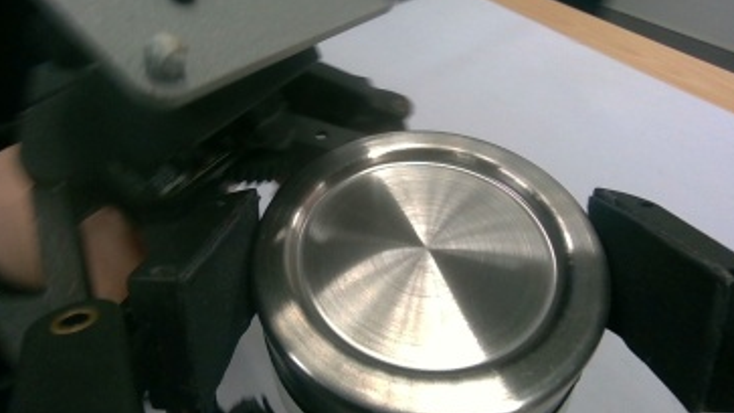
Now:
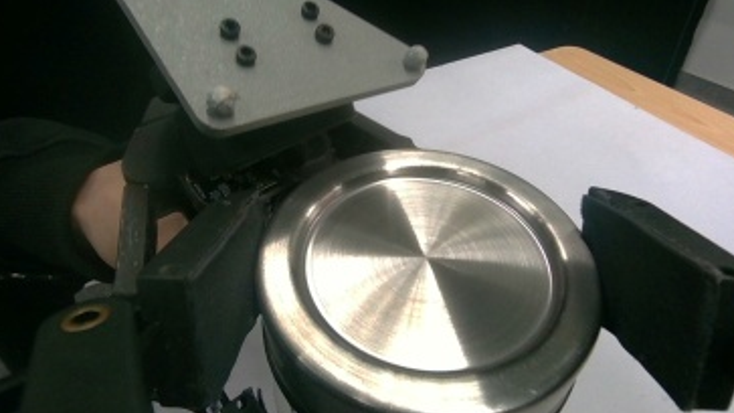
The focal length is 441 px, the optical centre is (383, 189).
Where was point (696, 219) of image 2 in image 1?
[645, 152]
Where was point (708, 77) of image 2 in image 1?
[626, 11]
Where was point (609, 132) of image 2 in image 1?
[554, 70]
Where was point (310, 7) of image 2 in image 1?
out of view
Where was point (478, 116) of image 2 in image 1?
[419, 63]
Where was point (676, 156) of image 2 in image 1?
[620, 90]
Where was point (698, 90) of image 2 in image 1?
[620, 25]
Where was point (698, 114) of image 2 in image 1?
[635, 45]
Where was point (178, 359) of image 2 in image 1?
on the gripper
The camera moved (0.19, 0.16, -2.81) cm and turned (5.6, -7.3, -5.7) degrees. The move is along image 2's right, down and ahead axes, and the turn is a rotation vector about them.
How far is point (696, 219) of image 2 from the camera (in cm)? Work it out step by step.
In image 1: (645, 152)
Lens distortion: small
Corrected for the turn = (645, 152) rotated by (-5.6, 7.3, 5.7) degrees = (728, 225)
Shift in x = 728 − 696 = 32 px
Pixels from centre = 728 − 383 = 345 px
Depth = (focal length × move right − pixels from centre × move ahead) ÷ shift = (441 × 0.19 − 345 × (-2.81)) ÷ 32 = (83.79 − (-969.45)) ÷ 32 = 1053.24 ÷ 32 = 32.9 cm
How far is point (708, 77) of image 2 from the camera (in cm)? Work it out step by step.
In image 1: (626, 11)
Lens distortion: small
Corrected for the turn = (626, 11) rotated by (-5.6, 7.3, 5.7) degrees = (711, 75)
Shift in x = 711 − 708 = 3 px, too small to triangulate
Depth by eye ≈ 185.6 cm
